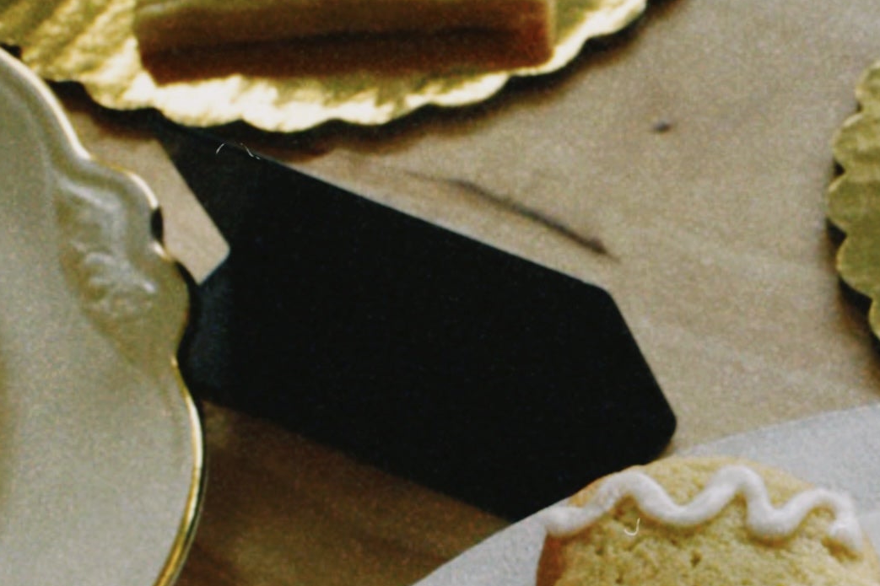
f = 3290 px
The black label card @ 409,339 sits 54.2 centimeters from the camera.
The spot at pixel 434,497 sits 56.9 centimeters from the camera.
From the lens, the spot at pixel 76,532 is about 53.4 centimeters away.
The scene depth at the spot at pixel 716,5 is 64.1 centimeters.
